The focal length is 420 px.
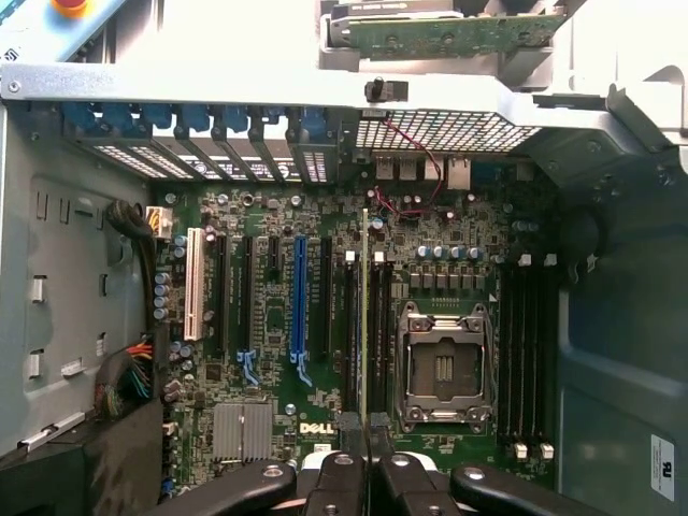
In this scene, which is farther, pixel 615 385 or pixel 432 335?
pixel 432 335

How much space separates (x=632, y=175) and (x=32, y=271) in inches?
12.97

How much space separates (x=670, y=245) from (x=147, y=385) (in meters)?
0.34

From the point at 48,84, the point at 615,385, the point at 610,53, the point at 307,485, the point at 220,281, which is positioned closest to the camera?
the point at 307,485

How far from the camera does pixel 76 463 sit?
21.5 cm

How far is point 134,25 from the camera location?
0.36 m

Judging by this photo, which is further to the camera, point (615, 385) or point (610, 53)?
point (610, 53)

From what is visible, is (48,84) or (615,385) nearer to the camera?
(48,84)

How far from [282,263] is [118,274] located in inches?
4.61

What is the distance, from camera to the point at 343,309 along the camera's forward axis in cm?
33.7

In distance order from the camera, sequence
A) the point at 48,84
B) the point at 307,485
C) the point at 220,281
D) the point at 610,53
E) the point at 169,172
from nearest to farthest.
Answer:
1. the point at 307,485
2. the point at 48,84
3. the point at 169,172
4. the point at 220,281
5. the point at 610,53

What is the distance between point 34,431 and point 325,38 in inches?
12.23

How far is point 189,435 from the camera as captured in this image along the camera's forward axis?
13.09 inches

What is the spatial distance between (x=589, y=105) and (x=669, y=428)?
17.7 cm

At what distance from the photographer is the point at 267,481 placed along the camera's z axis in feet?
0.28

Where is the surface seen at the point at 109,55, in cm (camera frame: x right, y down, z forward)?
(-20.0, -17.7, 35.7)

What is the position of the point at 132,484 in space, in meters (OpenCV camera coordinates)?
(-0.133, 0.140, 0.265)

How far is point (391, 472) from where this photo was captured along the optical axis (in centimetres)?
9.3

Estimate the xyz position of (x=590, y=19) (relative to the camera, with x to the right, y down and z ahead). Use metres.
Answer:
(0.219, -0.215, 0.370)

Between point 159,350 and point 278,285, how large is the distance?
0.333 feet

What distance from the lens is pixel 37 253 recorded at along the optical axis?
0.701ft

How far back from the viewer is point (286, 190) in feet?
1.11

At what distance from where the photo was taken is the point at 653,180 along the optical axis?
23.6 centimetres
